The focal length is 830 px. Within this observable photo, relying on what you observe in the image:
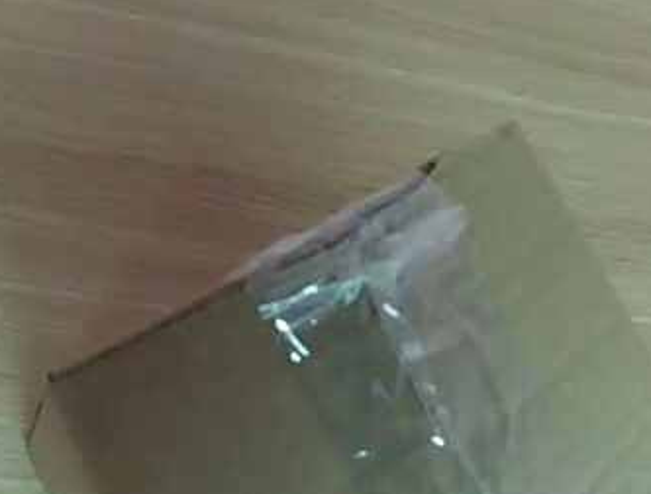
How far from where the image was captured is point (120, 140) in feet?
1.10

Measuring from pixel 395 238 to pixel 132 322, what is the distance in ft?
0.55

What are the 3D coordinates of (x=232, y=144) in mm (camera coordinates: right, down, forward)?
(-40, -44, 356)

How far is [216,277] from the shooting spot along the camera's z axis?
0.34 metres

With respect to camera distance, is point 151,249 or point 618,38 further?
point 618,38

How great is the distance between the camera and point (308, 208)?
1.184 feet

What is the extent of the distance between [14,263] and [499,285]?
0.656 ft

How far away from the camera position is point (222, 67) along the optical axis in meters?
0.36

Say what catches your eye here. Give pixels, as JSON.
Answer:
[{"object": "express box", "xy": [373, 414]}]

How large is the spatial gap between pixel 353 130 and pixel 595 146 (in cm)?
14.7

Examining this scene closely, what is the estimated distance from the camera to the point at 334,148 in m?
0.37

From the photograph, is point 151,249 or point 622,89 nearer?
point 151,249

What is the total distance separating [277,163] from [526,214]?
0.18 meters

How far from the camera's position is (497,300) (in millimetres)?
184

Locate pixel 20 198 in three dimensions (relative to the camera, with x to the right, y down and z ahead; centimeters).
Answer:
(-12.2, -1.7, 31.3)

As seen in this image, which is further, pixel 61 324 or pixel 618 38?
pixel 618 38

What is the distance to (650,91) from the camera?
0.47 metres

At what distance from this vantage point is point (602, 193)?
428 mm
